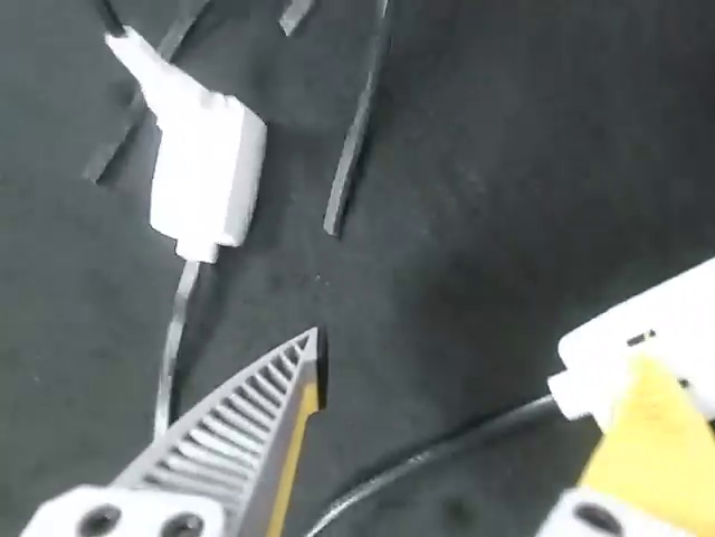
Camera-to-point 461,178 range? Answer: 17.0 cm
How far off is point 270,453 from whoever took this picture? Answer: 9.4 cm
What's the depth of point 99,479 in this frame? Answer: 21.2 cm
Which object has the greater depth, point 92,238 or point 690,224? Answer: point 92,238
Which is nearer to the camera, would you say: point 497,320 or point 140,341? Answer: point 497,320
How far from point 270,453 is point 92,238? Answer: 17.0 cm
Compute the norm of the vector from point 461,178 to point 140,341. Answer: 14.4 cm
